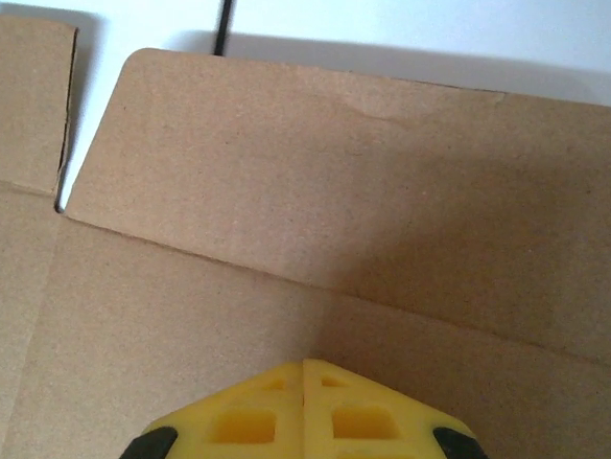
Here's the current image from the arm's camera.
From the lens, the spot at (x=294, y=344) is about 9.8 cm away.
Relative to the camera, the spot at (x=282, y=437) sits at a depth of 6.1 cm.
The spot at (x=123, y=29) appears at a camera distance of 11.9 cm.
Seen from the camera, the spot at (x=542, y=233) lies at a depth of 8.8 cm.
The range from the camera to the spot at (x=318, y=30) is 10.5 cm.
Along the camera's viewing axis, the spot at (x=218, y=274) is 10.5 cm out.
